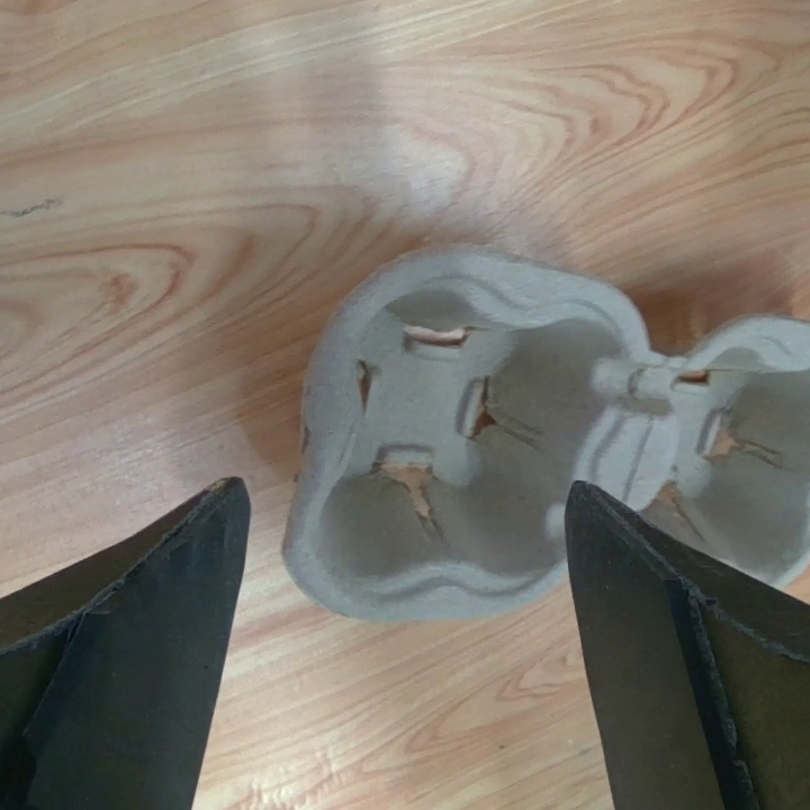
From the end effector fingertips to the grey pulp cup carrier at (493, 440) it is 10 centimetres.
